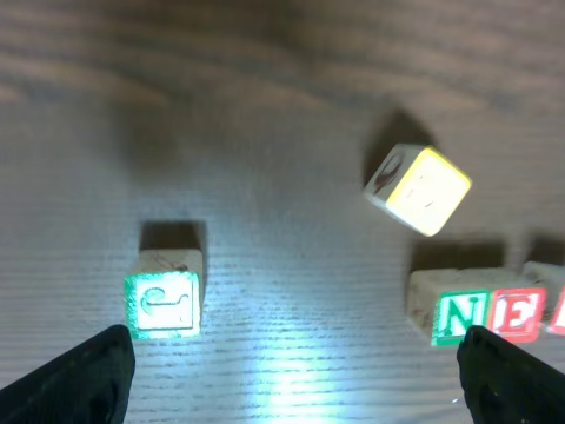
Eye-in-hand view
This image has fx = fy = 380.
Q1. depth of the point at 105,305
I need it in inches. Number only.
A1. 7.4

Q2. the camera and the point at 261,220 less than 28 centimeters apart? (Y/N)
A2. Y

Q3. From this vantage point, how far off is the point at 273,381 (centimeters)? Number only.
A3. 21.2

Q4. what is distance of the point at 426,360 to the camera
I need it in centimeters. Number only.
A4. 22.5

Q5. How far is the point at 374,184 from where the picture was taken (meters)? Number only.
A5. 0.189

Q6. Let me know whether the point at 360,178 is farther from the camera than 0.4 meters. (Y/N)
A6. N

